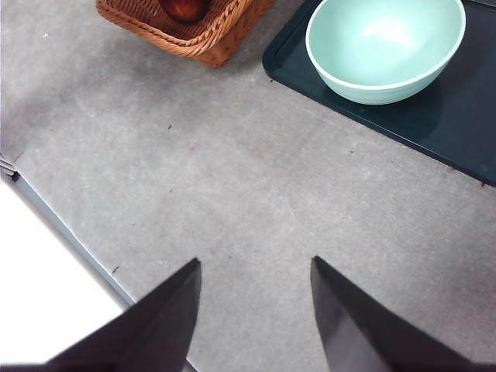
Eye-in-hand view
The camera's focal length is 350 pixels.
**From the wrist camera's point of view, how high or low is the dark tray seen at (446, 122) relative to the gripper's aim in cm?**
up by 1.5

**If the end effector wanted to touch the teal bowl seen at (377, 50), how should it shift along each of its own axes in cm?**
right by 11.8; up by 7.0; forward by 25.5

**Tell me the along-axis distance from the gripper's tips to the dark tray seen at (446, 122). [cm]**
18.9

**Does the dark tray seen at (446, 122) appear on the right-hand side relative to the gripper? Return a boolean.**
true

